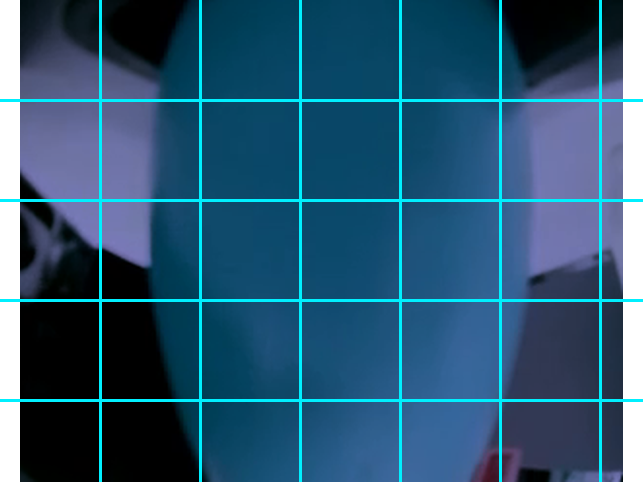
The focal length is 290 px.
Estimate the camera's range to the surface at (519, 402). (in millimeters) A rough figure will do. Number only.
295

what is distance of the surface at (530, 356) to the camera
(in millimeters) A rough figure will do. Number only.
300

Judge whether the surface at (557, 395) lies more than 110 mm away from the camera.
Yes

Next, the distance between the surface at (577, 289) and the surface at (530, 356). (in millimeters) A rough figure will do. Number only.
102

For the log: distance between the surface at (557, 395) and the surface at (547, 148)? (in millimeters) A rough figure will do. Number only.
300

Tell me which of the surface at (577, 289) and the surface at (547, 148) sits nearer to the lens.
surface at (547, 148)

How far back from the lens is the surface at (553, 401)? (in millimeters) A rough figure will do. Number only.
257

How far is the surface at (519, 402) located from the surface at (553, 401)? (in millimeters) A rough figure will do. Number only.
47

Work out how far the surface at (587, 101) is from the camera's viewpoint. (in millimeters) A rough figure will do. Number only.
101

